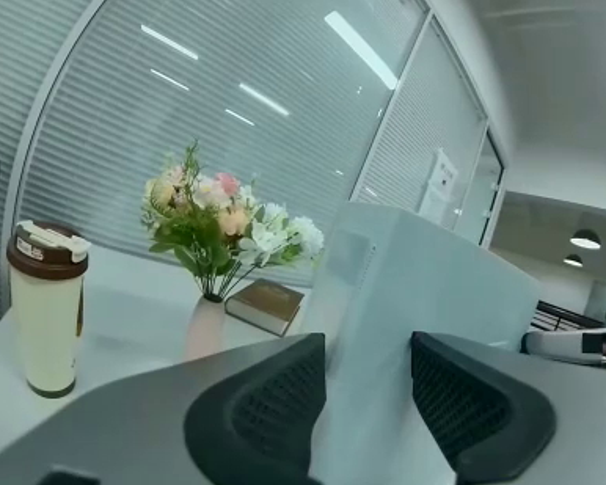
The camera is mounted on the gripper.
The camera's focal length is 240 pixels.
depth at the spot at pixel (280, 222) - 35 centimeters
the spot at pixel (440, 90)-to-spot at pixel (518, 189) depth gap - 85 centimeters
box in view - yes
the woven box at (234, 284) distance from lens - not found
